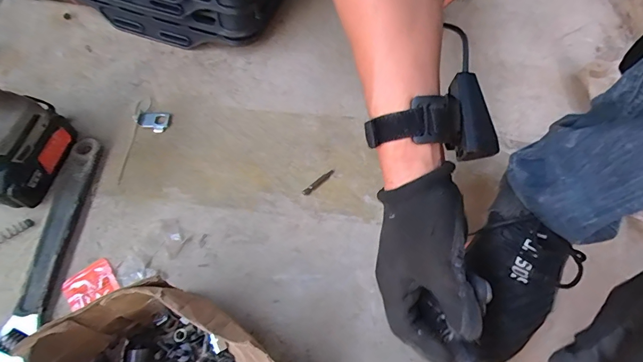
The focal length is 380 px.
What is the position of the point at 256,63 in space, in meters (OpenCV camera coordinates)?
(-0.095, -0.174, 0.567)

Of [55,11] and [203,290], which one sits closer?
[203,290]

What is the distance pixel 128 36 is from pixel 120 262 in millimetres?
352

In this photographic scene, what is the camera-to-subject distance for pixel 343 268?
433 mm

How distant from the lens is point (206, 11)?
52.5 cm

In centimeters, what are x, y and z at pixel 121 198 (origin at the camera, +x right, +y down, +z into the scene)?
(-23.8, 2.1, 45.8)

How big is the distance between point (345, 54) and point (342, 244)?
0.290 metres

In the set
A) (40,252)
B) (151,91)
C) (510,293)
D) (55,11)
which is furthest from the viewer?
(55,11)

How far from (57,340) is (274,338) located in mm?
190

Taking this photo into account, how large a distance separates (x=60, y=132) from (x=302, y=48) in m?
0.341

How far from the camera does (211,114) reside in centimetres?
53.0

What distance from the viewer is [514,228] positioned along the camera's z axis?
37.5 cm

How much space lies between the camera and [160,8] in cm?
54.1

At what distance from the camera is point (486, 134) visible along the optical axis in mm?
310

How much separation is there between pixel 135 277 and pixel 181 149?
0.171 m

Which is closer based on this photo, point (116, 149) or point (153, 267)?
point (153, 267)

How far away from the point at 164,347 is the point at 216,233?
0.127 meters

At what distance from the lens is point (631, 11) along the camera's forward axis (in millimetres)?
642

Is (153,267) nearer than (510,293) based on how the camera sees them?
No

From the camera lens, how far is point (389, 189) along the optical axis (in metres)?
0.292

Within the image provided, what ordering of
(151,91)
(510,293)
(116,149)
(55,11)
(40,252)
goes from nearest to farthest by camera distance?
(510,293), (40,252), (116,149), (151,91), (55,11)

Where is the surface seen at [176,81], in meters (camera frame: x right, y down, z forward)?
(-0.207, -0.142, 0.550)

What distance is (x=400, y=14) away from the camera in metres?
0.281
